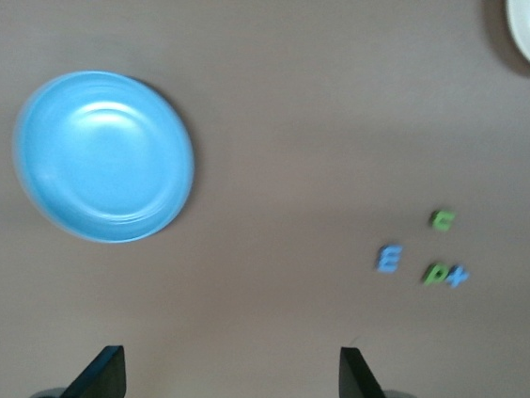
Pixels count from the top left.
What side-to-side motion aligns the claw with the blue plate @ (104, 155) (mm)? Number only. Count left as positive.
Answer:
172
How much higher or lower than the tool line is the blue plate, as seen by the wrist camera (mm)? Number only. Use signs: + is up.
Answer:
127
Measured only along the gripper's pointing direction, how far away from the fingertips is the blue plate (mm)? Number only.
Answer:
287
